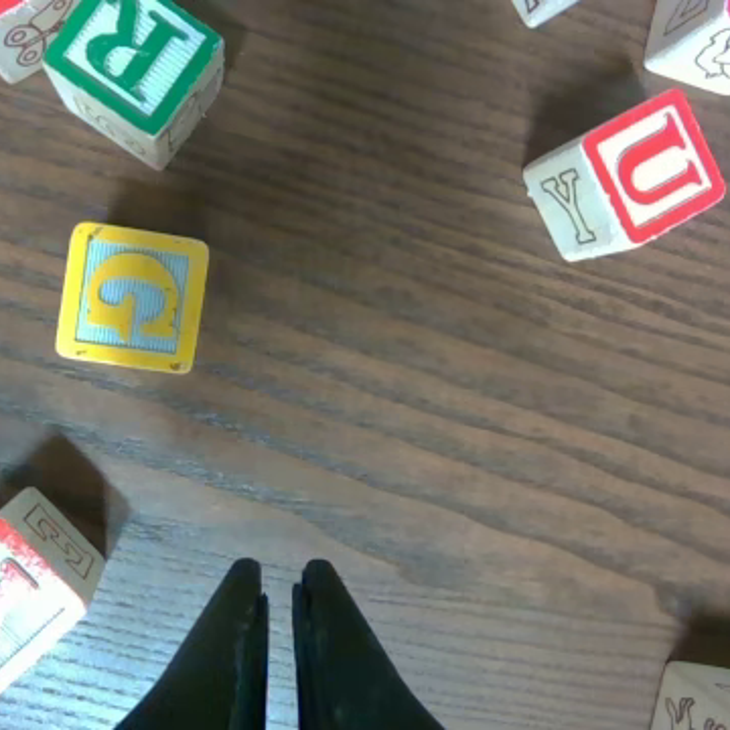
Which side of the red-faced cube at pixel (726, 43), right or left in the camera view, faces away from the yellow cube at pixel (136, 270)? right
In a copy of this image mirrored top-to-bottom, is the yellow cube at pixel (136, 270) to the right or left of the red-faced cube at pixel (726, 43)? left
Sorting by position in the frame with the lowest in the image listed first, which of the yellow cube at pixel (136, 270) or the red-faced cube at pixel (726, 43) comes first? the yellow cube
